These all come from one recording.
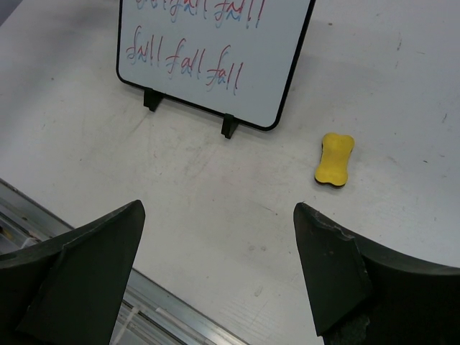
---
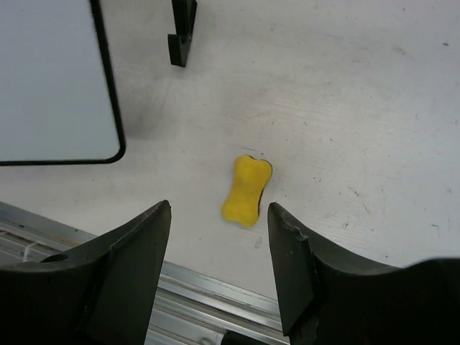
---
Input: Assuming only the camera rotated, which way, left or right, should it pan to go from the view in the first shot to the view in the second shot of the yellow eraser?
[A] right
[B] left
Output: A
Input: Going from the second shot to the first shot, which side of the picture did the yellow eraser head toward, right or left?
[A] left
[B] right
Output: B
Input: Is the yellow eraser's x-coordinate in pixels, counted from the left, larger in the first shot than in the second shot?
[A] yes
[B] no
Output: A
